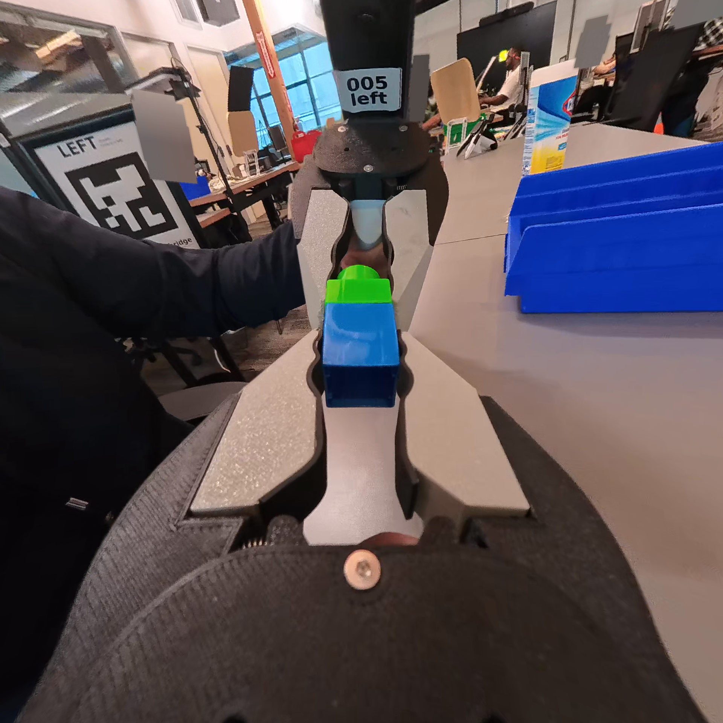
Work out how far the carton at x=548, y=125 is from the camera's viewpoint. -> Its depth is about 25.3 inches.
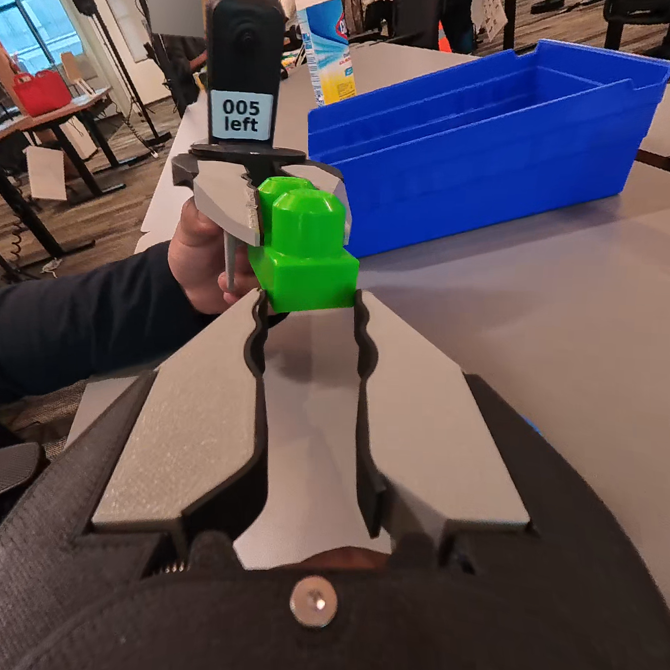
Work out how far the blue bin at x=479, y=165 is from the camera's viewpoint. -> Its depth is about 13.4 inches.
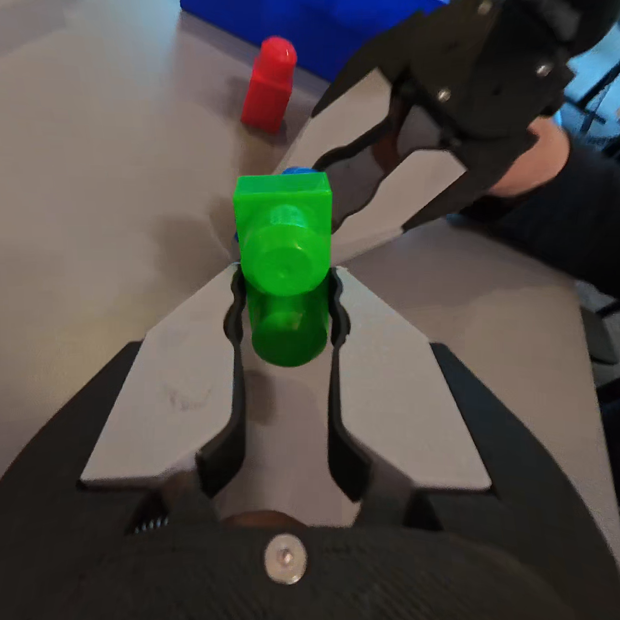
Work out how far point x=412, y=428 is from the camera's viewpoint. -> Its depth is about 2.9 inches.
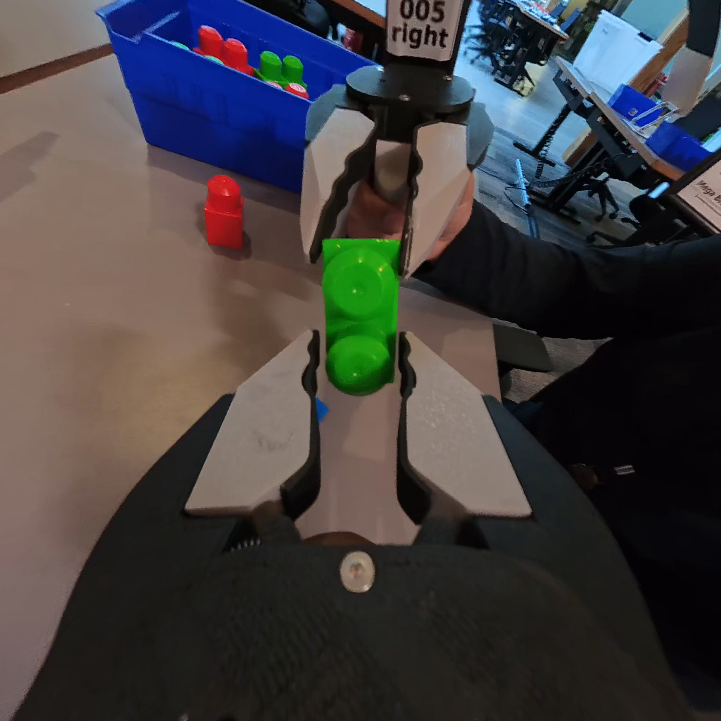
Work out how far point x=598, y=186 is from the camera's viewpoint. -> Its depth is about 112.4 inches.
